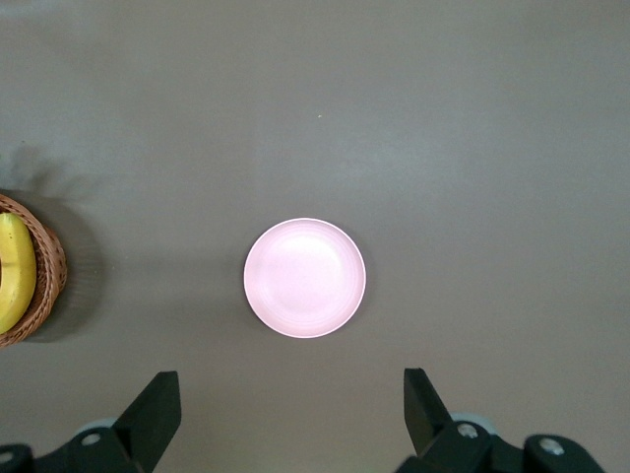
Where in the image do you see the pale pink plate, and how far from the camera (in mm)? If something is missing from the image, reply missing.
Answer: (303, 277), 635 millimeters
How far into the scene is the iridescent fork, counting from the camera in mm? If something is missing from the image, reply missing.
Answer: missing
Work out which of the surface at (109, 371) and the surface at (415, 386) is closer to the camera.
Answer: The surface at (415, 386).
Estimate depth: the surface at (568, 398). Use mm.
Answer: 667 millimeters.
